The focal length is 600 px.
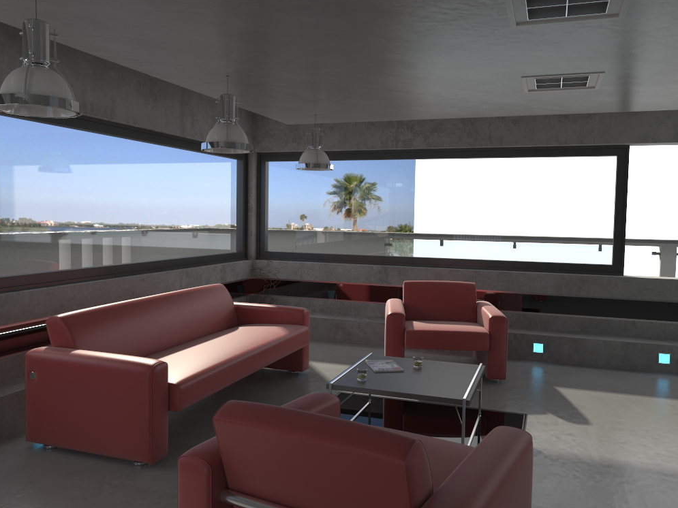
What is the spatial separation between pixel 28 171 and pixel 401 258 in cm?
449

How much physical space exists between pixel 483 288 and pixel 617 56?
3.92m

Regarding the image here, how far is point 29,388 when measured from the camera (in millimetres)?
4039

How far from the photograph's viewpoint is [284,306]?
611 centimetres

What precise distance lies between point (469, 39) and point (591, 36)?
672mm

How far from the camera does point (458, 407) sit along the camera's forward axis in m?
5.13

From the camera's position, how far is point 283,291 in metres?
8.26

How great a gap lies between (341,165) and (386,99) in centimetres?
279

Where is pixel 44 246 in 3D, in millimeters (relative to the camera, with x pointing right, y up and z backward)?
(-2502, 67, -5120)

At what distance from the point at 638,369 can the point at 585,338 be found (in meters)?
0.61

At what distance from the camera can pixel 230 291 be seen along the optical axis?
786 cm

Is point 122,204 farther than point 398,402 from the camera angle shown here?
Yes

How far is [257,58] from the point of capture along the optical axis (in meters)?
4.03

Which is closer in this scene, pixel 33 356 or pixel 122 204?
pixel 33 356

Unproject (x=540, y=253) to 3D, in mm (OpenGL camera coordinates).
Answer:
(2428, 4, -7315)

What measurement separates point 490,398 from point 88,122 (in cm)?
439

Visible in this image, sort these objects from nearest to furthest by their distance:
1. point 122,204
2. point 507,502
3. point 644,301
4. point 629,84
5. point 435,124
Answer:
point 507,502 → point 629,84 → point 122,204 → point 644,301 → point 435,124

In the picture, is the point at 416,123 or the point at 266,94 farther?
the point at 416,123

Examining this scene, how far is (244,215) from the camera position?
8.33m

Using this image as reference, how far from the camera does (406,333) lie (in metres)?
5.85

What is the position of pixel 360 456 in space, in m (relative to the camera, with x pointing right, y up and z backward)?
(0.07, -0.66, -1.98)

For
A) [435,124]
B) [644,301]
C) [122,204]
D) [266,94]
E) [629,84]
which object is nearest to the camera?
[629,84]

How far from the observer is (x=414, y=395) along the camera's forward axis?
13.3ft
